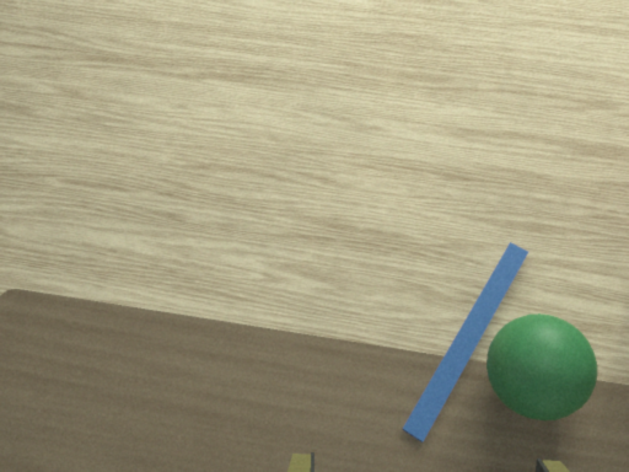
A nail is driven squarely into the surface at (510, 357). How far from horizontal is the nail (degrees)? 41 degrees.
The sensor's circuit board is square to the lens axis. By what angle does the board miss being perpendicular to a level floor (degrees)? 62 degrees.
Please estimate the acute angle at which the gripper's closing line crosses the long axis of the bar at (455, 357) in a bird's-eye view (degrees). 58 degrees.
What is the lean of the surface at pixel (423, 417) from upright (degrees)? 90 degrees.
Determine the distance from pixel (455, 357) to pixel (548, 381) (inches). 2.6 inches.
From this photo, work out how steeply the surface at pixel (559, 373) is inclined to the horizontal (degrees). 23 degrees.
